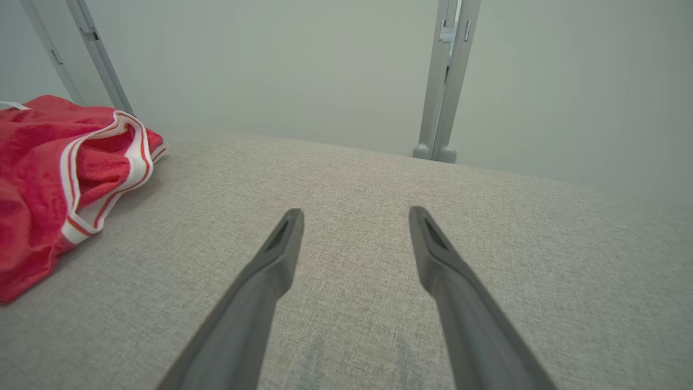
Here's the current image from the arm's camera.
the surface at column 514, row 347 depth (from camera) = 2 inches
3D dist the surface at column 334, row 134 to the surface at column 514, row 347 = 26 inches
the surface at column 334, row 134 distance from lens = 27 inches
